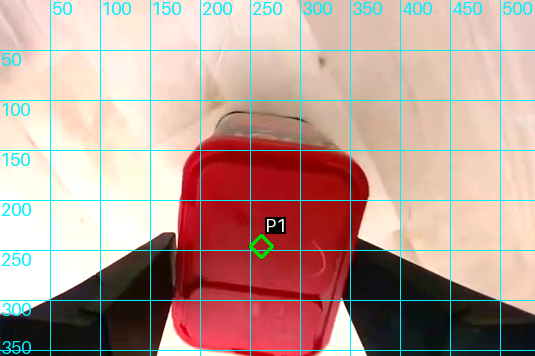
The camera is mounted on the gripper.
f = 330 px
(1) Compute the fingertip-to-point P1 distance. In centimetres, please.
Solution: Roughly 2.2 cm.
